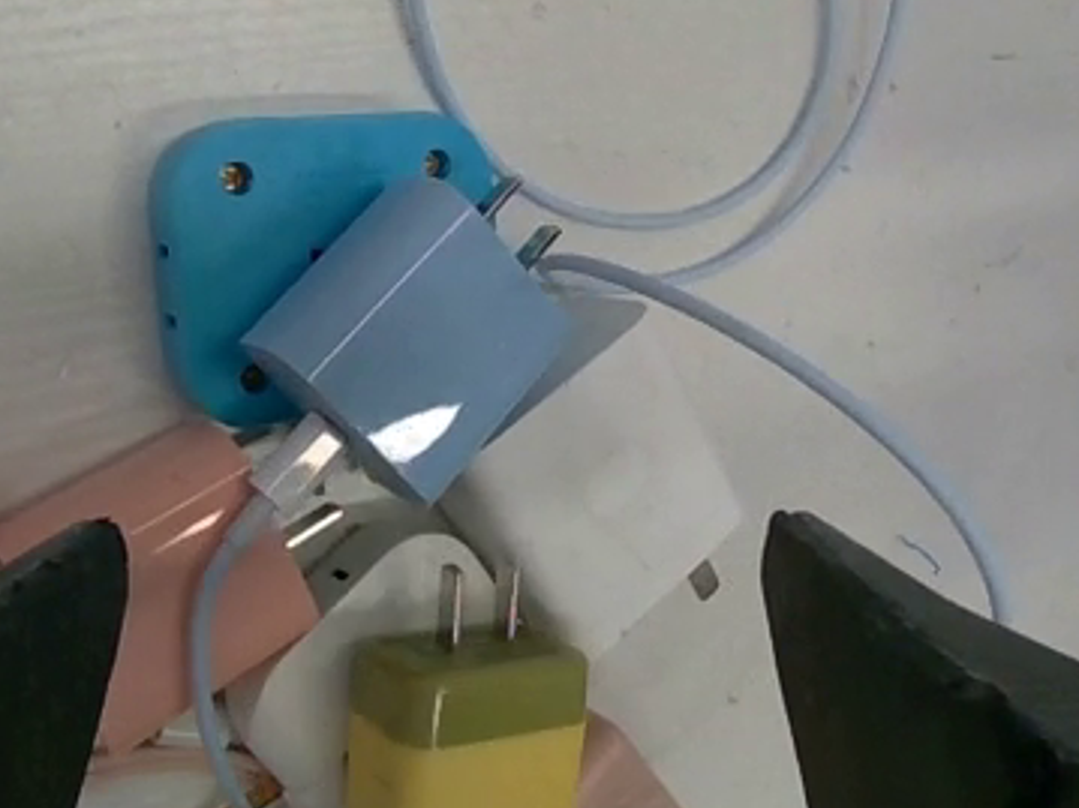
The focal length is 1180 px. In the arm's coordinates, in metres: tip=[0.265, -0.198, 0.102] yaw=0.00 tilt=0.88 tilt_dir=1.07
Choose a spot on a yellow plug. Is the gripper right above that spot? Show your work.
Yellow plug: at (470, 722)
Going straight down, the gripper lands at: (285, 454)
Offset right in the image ≈ 0.029 m
Offset up in the image ≈ -0.049 m
Image right, in the arm's axes = (cos(yaw), sin(yaw)) = (cos(0.00), sin(0.00)) = (1.000, 0.000)
Image up, in the arm's axes = (-sin(yaw), cos(yaw)) = (0.000, 1.000)
Move = offset right · image right + offset up · image up = 0.029 · (1.000, 0.000) + (-0.049) · (0.000, 1.000) = (0.029, -0.049) m
New position = tip + move = (0.265, -0.198) + (0.029, -0.049) = (0.294, -0.247) m
Distance to move = √(0.029² + (-0.049)²) = 0.057 m
Lined up (within 0.02 m)? 0.057 ≥ 0.02, so no
